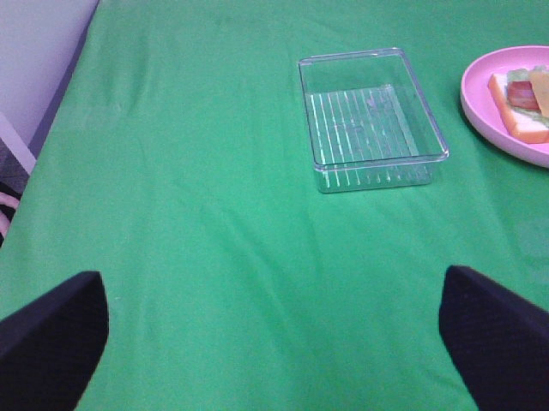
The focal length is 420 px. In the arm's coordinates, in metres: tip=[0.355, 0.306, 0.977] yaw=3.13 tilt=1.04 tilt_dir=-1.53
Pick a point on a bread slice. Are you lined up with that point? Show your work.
Bread slice: at (525, 128)
Going straight down, the gripper lands: below the picture
Offset right in the picture ≈ 0.261 m
Offset up in the picture ≈ 0.287 m
Picture right, in the arm's axes = (cos(yaw), sin(yaw)) = (cos(3.13), sin(3.13)) = (-1.000, 0.012)
Picture up, in the arm's axes = (-sin(yaw), cos(yaw)) = (-0.012, -1.000)
Move = offset right × picture right + offset up × picture up = 0.261 × (-1.000, 0.012) + 0.287 × (-0.012, -1.000) = (-0.264, -0.284) m
Goal = tip + move = (0.355, 0.306) + (-0.264, -0.284) = (0.091, 0.022) m
Distance to move = √((-0.264)² + (-0.284)²) = 0.388 m
Lined up (within 0.02 m)? 0.388 ≥ 0.02, so no
